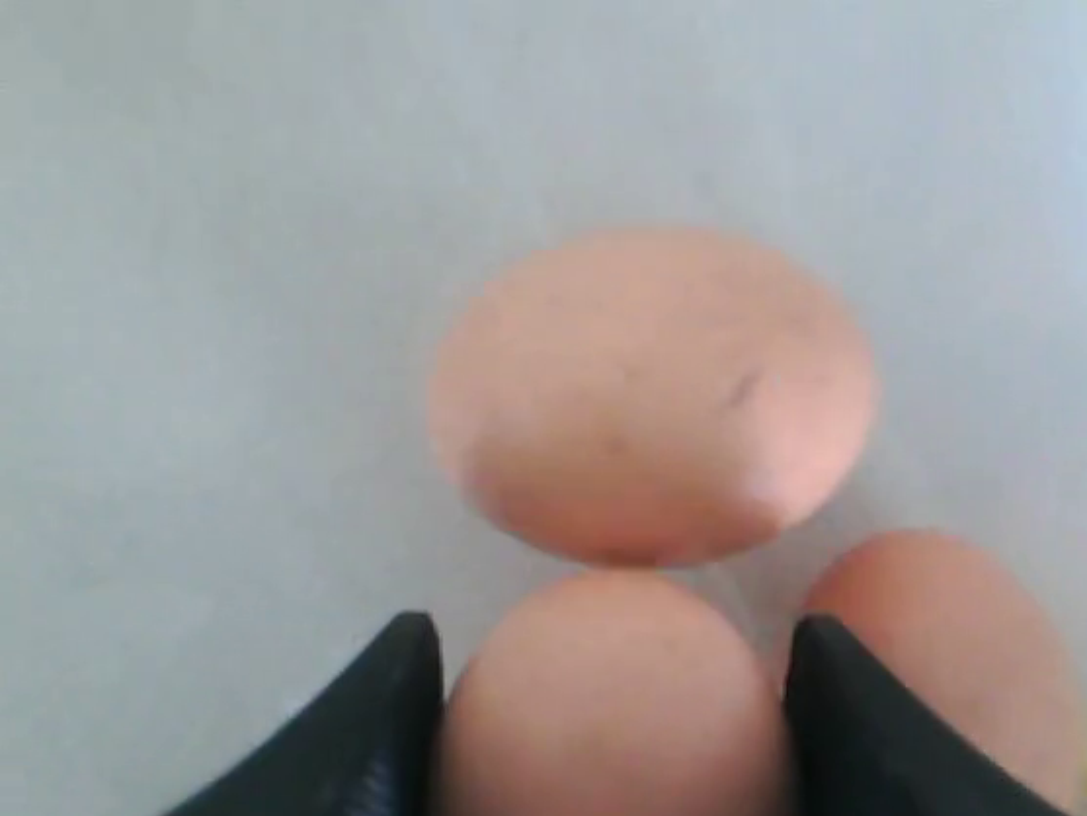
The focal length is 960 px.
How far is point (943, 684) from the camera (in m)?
0.119
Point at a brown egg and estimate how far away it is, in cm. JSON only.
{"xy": [617, 789], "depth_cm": 8.7}
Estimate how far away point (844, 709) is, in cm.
9.5
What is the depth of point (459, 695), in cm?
10.0
